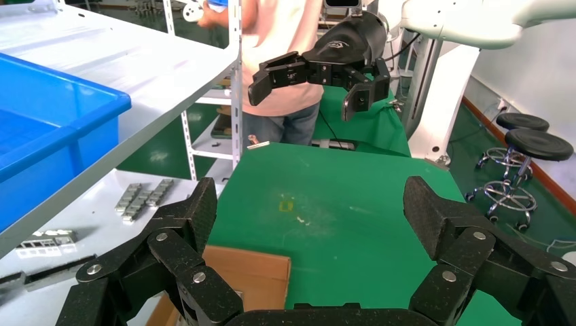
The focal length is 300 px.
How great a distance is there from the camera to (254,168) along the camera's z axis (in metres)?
0.839

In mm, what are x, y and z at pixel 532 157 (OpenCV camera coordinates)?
(1539, -60, 1845)

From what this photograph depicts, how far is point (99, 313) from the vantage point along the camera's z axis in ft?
0.247

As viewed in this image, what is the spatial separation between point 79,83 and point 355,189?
2.060 ft

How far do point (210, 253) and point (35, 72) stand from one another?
0.352 meters

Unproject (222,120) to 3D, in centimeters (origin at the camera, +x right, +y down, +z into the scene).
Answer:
(-50.4, -35.2, 225.0)

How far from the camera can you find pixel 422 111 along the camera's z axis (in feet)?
6.433

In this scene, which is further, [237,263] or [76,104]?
[237,263]

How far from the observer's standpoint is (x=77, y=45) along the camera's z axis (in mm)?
613

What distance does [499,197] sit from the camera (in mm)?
2201

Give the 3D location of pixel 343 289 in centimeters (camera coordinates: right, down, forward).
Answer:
(9.7, 21.9, 52.4)

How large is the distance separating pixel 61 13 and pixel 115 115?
0.663m

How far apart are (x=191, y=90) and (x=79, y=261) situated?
18.72 inches

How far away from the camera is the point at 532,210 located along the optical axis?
2122 mm

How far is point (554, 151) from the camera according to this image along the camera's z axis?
180.6 centimetres

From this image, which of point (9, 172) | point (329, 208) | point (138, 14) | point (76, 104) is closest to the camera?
point (9, 172)

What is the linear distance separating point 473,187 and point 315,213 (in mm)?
2185

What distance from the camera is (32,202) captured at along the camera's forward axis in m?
0.257

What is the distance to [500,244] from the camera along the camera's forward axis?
10.1 centimetres

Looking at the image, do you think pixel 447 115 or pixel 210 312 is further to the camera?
pixel 447 115

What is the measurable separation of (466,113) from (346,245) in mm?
3780

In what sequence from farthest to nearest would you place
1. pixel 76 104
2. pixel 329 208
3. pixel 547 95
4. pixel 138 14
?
pixel 138 14, pixel 547 95, pixel 329 208, pixel 76 104

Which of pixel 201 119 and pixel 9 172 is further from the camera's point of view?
pixel 201 119
